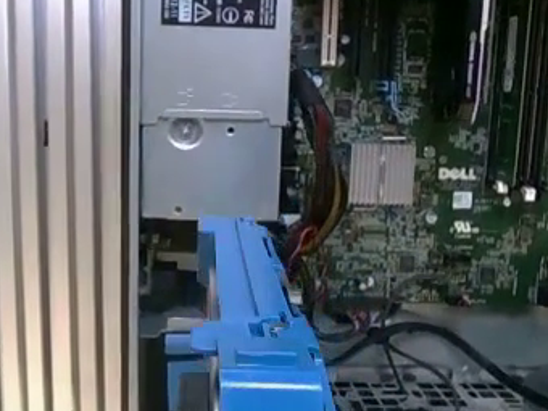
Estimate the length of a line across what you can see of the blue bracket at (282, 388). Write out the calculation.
Actual span ≈ 1.9 cm
Edge pixels: (217, 400), (327, 381)
Apparent span = √((327 - 217)² + (400 - 381)²) = 112 px
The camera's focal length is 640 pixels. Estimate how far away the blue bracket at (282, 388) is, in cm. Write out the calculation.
Distance = focal length × actual span / apparent span = 640 × 1.9 / 112 = 10.9 cm
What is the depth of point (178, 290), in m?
0.341
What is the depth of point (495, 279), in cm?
46.4
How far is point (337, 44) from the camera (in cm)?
43.4
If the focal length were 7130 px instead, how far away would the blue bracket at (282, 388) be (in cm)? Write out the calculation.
Distance = focal length × actual span / apparent span = 7130 × 1.9 / 112 = 121.0 cm
